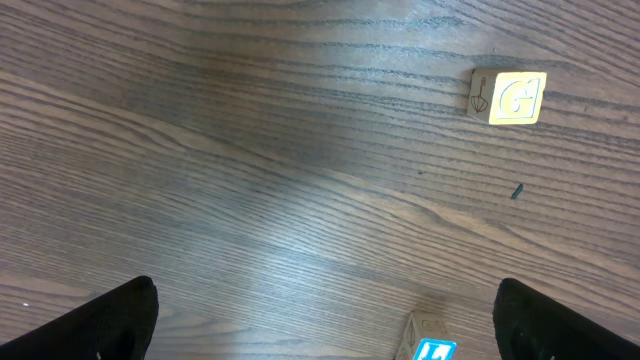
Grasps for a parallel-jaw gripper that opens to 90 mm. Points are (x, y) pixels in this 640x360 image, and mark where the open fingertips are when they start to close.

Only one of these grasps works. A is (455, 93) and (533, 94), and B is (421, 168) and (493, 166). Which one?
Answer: A

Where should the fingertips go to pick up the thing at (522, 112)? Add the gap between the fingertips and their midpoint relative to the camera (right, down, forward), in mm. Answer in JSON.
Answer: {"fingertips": [[458, 67], [520, 127]], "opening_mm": 62, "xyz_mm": [111, -54, 212]}

